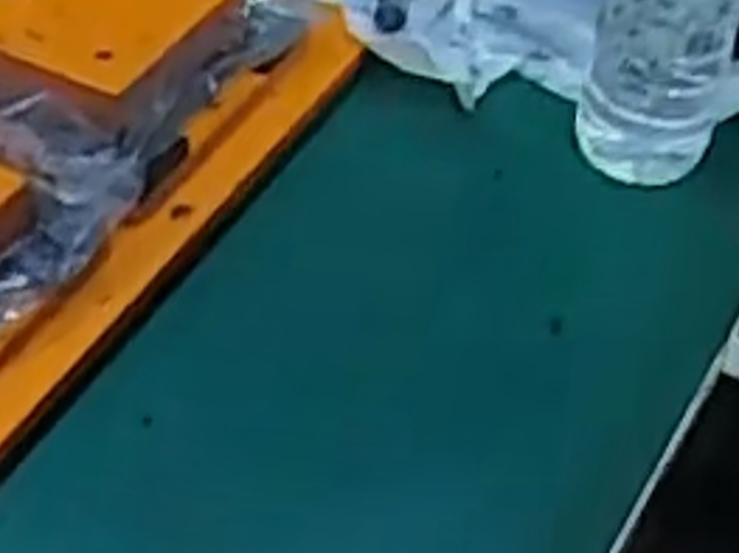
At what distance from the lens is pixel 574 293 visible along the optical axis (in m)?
0.656

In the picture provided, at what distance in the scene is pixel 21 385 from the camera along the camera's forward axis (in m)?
0.557

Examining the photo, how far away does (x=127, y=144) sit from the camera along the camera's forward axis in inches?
24.38

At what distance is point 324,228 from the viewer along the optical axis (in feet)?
2.114

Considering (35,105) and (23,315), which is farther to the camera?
(35,105)

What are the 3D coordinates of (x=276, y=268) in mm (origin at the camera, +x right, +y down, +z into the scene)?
(-37, -3, 626)

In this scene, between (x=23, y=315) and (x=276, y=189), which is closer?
(x=23, y=315)

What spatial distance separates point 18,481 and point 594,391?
0.233 meters

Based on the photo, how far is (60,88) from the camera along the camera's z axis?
24.27 inches

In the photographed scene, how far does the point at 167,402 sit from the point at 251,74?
0.515 ft

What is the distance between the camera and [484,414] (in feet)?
2.079

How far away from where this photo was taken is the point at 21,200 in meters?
0.583

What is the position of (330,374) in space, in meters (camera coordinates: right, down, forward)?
(-0.015, 0.039, 0.618)

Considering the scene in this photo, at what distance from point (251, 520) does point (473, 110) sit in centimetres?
21.9

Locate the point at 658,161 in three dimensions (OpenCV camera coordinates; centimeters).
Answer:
(12.5, -5.0, 67.7)

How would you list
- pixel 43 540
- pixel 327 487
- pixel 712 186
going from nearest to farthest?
pixel 43 540 < pixel 327 487 < pixel 712 186

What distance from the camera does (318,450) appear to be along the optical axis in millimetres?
614

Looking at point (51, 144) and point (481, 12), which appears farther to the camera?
point (481, 12)

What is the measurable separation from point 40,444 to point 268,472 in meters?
0.092

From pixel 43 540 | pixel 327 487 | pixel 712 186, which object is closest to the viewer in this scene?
pixel 43 540

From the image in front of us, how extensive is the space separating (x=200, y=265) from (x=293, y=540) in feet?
0.372

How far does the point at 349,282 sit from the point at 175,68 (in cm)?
11.0

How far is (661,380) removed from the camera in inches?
25.26
